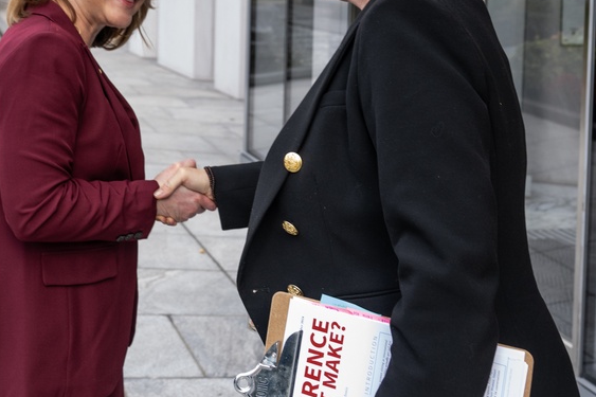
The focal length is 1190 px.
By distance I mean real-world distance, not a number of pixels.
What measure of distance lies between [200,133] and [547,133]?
605 cm

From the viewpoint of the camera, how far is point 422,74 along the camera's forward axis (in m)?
1.83

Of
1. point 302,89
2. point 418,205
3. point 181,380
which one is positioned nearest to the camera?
point 418,205

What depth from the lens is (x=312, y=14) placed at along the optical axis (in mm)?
8761

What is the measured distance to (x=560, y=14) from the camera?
565 cm

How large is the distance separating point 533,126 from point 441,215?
418cm

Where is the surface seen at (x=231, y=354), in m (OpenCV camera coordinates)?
(-0.30, 0.70, 5.34)

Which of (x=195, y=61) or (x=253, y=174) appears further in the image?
(x=195, y=61)

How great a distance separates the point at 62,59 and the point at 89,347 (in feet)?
2.08

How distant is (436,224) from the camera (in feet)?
5.91

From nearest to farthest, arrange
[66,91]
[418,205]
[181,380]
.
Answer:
1. [418,205]
2. [66,91]
3. [181,380]

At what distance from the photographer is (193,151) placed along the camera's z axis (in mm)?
10255

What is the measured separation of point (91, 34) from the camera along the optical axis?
8.94ft

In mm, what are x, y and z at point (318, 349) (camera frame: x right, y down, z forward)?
(32, 248, 1963)

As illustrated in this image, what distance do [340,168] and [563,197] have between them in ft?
12.2

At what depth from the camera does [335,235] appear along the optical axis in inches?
79.5

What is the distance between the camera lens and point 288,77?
923 cm

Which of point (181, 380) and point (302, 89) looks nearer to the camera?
point (181, 380)

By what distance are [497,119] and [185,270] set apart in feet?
16.2

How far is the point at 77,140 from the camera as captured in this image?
2514 mm

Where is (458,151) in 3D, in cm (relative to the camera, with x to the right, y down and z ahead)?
(24, -7, 181)

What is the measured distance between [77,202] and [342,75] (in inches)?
28.1
